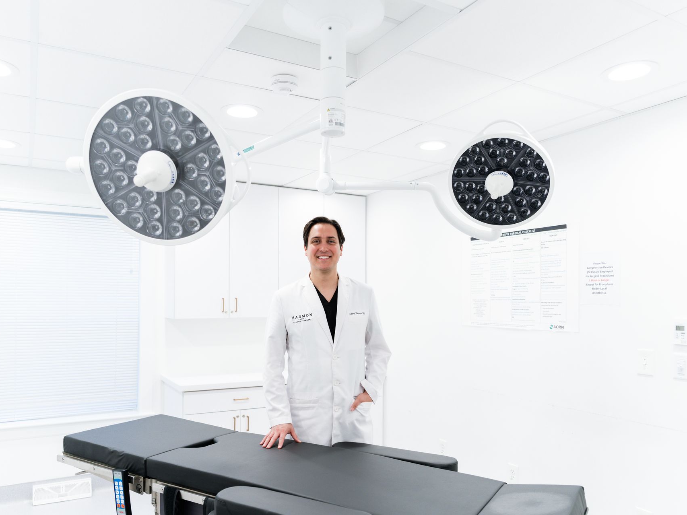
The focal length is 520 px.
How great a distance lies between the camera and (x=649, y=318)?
246 centimetres

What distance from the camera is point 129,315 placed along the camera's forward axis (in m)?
3.85

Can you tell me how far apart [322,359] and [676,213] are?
1.73 meters

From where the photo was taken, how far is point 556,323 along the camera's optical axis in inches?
113

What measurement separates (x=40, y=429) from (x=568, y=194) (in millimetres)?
3691

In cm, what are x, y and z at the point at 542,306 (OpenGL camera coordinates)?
(113, -28, -297)

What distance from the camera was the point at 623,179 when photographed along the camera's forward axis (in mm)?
2604

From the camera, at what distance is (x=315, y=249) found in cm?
224

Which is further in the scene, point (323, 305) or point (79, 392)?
point (79, 392)

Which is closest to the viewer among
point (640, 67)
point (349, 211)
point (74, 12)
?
point (74, 12)

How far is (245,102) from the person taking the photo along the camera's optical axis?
237 centimetres

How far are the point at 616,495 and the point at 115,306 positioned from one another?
3374 millimetres

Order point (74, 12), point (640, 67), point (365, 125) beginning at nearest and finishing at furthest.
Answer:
point (74, 12)
point (640, 67)
point (365, 125)

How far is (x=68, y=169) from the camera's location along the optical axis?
4.72 feet

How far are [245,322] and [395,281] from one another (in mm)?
1281

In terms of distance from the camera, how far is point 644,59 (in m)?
1.98

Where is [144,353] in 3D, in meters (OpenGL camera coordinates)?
(-1.52, -0.73, -3.88)

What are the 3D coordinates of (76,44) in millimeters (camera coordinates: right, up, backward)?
(-953, 759, -1814)

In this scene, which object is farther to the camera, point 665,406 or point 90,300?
point 90,300

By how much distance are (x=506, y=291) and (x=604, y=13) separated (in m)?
1.84

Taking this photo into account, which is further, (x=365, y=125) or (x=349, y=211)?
(x=349, y=211)

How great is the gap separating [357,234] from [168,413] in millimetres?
2080

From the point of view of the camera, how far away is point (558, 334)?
287cm
